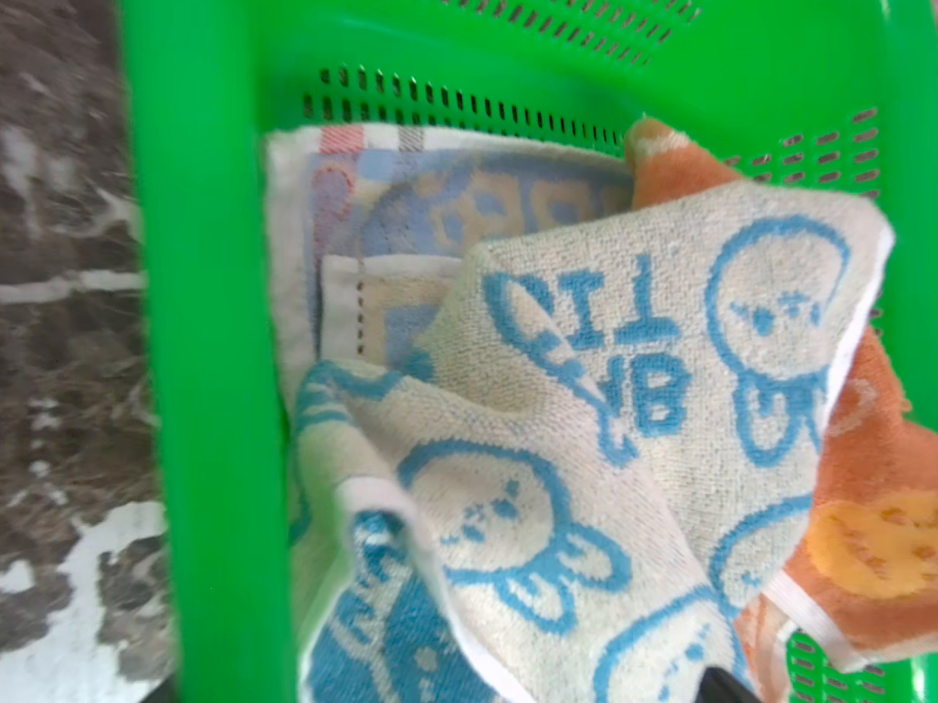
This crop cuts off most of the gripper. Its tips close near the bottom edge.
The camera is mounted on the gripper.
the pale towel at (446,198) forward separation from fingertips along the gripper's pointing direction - 122mm.
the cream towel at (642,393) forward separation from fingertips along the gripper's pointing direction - 68mm.
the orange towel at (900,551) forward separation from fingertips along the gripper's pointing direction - 83mm.
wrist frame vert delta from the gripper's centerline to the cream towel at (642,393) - 26mm up.
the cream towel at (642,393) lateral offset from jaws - 57mm to the right.
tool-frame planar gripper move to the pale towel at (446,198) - 3mm to the right / 69mm up.
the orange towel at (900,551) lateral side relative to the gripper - Right.
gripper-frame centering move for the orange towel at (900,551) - 172mm to the right / 43mm down.
